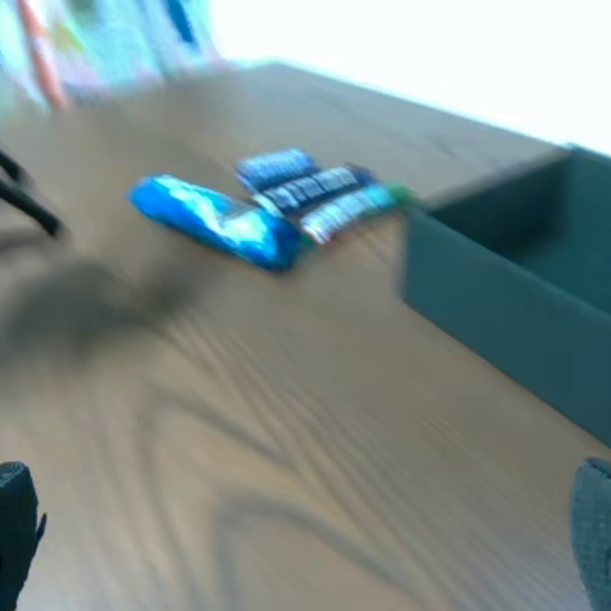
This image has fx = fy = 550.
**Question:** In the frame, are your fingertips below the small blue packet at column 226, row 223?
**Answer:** yes

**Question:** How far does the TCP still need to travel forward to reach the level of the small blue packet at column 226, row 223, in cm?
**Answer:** 36.8 cm

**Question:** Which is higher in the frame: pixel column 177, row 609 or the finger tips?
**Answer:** the finger tips

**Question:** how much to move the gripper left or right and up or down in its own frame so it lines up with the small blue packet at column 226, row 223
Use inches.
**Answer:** 2.3 in left / 2.3 in down

